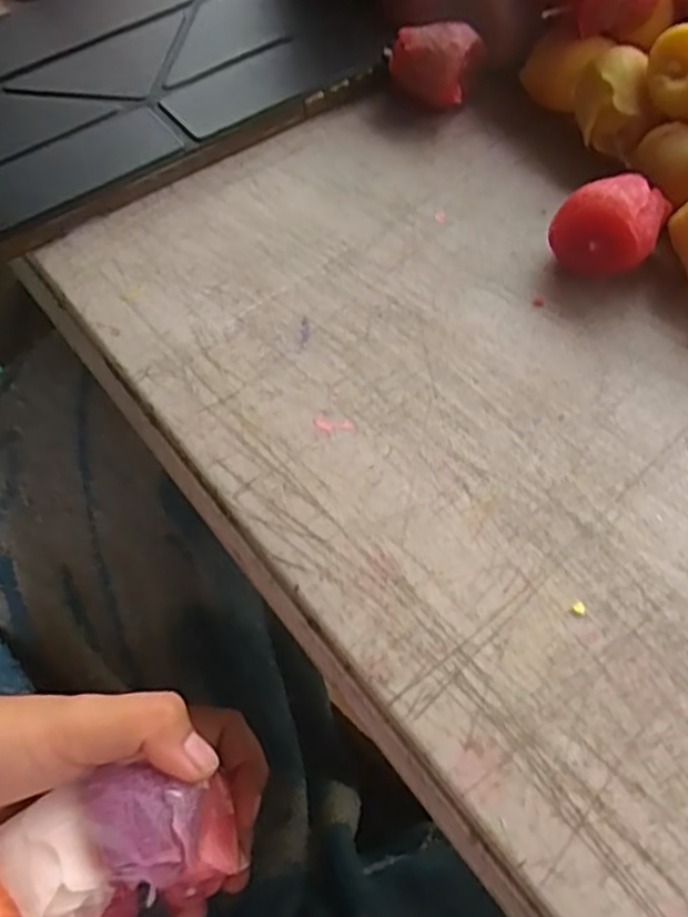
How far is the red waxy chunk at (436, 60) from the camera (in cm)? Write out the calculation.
Edges: (388, 62), (483, 62)
Actual size ≈ 4.6 cm
Apparent size = 483 - 388 = 95 px
Focal length ≈ 720 px
Distance from the camera = focal length · actual size / apparent size = 720 · 4.6 / 95 = 34.9 cm
